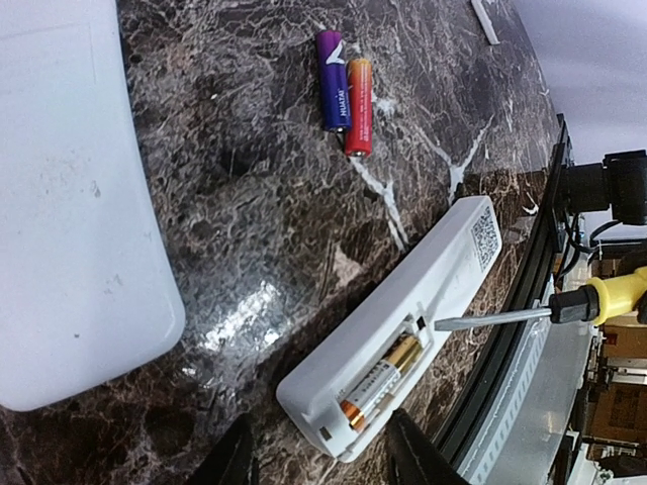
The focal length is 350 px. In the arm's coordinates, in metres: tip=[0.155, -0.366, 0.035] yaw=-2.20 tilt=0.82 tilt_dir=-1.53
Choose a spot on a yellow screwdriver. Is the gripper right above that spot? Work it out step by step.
Yellow screwdriver: pixel (601, 300)
Spot straight below the gripper: (311, 421)
Error right in the picture ≈ 0.085 m
Error up in the picture ≈ 0.031 m
Picture right, in the arm's axes = (cos(yaw), sin(yaw)) = (cos(-2.20), sin(-2.20)) = (-0.589, -0.808)
Picture up, in the arm's axes = (-sin(yaw), cos(yaw)) = (0.808, -0.589)
Move = error right · picture right + error up · picture up = 0.085 · (-0.589, -0.808) + 0.031 · (0.808, -0.589) = (-0.025, -0.087) m
New position = tip + move = (0.155, -0.366) + (-0.025, -0.087) = (0.130, -0.453) m
Distance to move = √((-0.025)² + (-0.087)²) = 0.091 m
Lined up (within 0.02 m)? 0.091 ≥ 0.02, so no
